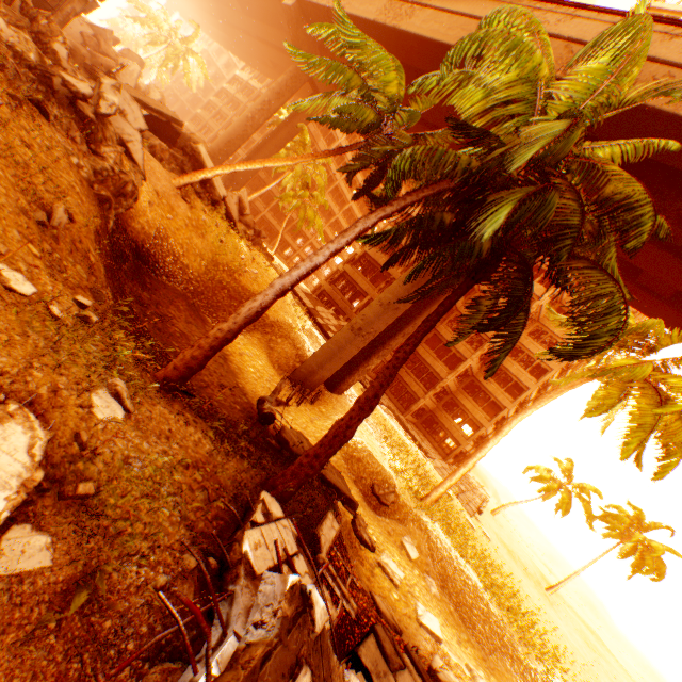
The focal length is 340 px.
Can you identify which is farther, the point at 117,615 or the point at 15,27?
the point at 15,27

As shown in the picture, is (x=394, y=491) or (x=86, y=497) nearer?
(x=86, y=497)

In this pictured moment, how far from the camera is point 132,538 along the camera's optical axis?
345cm

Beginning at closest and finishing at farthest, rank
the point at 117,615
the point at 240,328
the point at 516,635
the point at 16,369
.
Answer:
the point at 117,615 < the point at 16,369 < the point at 240,328 < the point at 516,635

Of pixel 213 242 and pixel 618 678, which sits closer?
pixel 213 242

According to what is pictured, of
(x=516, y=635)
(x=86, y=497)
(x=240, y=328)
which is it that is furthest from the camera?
(x=516, y=635)

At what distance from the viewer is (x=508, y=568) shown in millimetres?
23125

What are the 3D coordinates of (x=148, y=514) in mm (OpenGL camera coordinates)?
(-2115, -1904, -3750)

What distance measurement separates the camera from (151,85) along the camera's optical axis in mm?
28797

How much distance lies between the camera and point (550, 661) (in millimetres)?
15578

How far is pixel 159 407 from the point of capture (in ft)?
17.4

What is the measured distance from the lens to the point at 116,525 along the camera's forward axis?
3391 millimetres

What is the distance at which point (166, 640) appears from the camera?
3254 mm

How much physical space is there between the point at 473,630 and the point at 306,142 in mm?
36865

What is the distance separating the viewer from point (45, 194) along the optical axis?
20.5ft

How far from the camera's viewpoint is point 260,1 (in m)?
31.5

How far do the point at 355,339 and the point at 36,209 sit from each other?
1362 cm

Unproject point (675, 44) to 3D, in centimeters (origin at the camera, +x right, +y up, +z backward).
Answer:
(1188, 1055, -1212)

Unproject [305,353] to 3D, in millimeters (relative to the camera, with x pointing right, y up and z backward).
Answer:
(-2239, -769, -21391)

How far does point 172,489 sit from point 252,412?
24.9 ft

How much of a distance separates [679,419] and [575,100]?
1508cm

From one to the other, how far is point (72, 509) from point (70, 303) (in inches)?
132

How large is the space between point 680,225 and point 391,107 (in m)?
13.1
